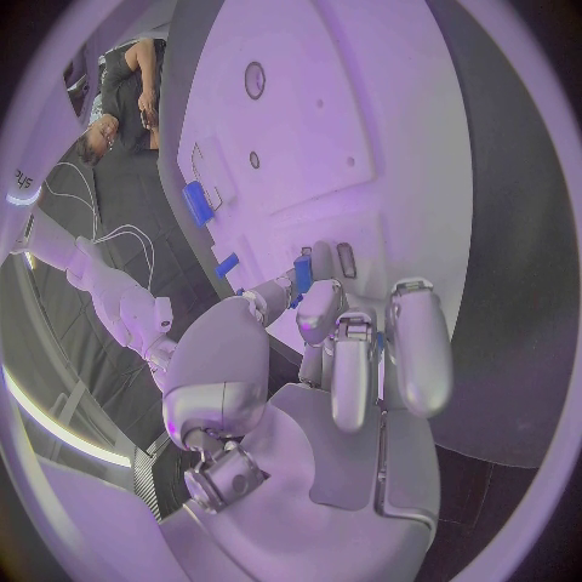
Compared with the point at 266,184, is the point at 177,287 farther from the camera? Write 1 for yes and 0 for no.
1
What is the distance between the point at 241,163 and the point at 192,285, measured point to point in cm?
Approx. 112.8 cm.
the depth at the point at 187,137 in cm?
Approx. 17.7 cm.
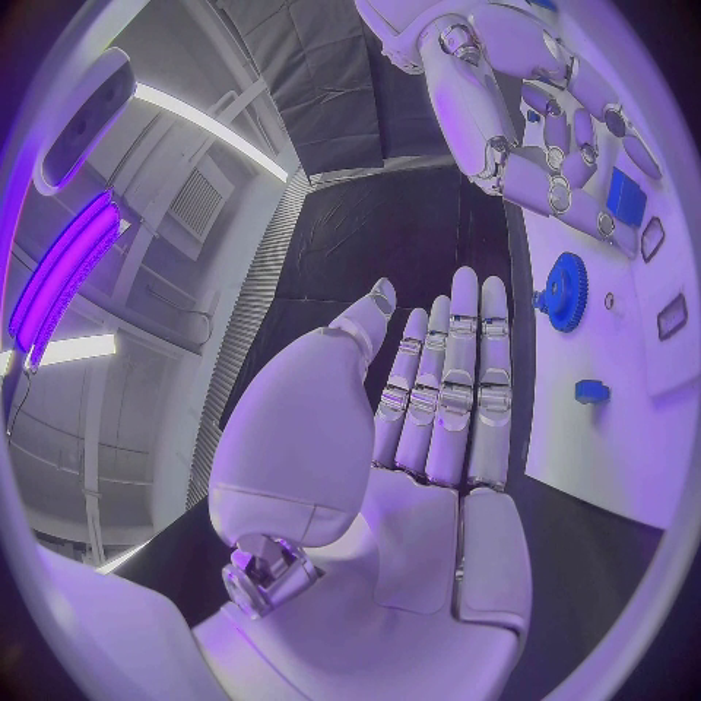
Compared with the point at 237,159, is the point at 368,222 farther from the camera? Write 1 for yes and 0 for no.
0
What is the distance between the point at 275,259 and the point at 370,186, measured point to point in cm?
Approx. 81.5 cm.
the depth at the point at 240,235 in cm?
Approx. 173.2 cm.
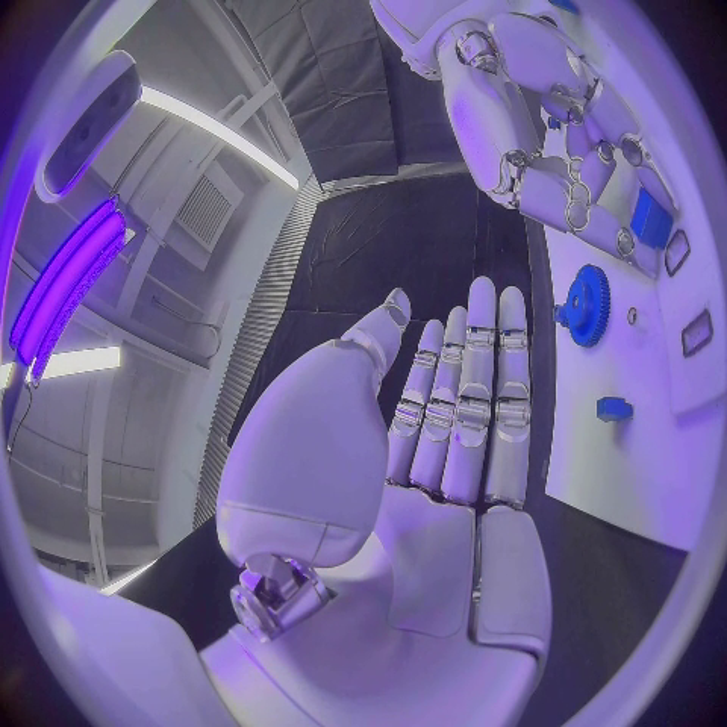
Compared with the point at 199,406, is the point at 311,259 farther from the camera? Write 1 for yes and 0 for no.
0
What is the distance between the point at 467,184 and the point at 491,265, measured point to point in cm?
Approx. 44.8 cm.
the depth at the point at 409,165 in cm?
Approx. 107.3 cm.
